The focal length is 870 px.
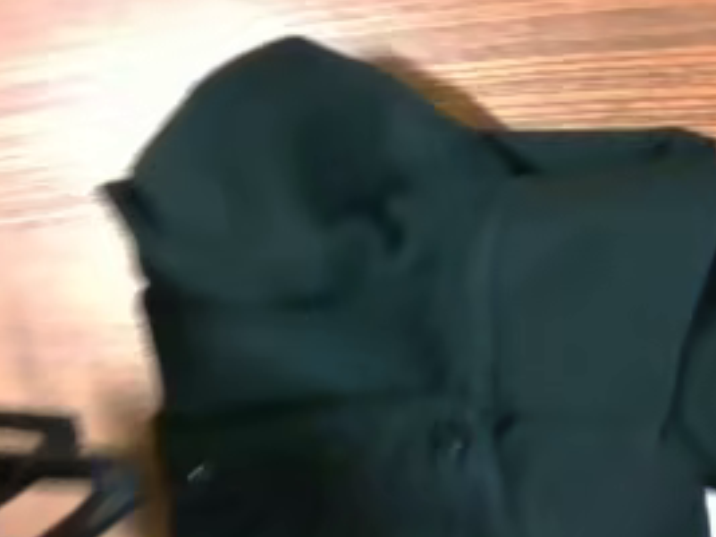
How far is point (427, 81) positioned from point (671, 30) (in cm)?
8.5

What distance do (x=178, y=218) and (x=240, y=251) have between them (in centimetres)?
2.4

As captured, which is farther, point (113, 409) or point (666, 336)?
point (113, 409)

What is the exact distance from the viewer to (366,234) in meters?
0.272

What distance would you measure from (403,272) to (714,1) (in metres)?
0.129

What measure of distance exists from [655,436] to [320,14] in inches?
7.61

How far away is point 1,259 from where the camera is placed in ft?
1.324

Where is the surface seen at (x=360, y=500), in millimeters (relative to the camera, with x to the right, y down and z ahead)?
(2, 74, 277)

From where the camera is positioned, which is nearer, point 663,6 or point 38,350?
point 663,6

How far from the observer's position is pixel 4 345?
403 millimetres

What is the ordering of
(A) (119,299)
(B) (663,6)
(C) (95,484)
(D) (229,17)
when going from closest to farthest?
(C) (95,484) → (B) (663,6) → (D) (229,17) → (A) (119,299)

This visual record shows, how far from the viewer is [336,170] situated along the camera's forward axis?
10.87 inches

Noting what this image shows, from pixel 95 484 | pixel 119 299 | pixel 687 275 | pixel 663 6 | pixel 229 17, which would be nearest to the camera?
pixel 687 275

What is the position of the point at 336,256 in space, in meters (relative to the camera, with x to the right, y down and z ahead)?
(-0.006, -0.004, 0.272)

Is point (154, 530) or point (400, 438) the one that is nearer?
point (400, 438)

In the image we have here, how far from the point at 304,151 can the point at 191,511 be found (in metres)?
0.126

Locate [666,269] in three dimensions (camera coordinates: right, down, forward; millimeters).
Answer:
(85, 0, 232)

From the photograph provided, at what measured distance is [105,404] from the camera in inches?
14.83

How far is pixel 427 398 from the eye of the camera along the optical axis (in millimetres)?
271

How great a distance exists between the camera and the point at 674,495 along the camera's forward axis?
23.9cm

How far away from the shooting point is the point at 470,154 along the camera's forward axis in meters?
0.276

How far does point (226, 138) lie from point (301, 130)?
0.93 inches

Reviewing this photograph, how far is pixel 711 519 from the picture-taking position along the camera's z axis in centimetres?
23.4
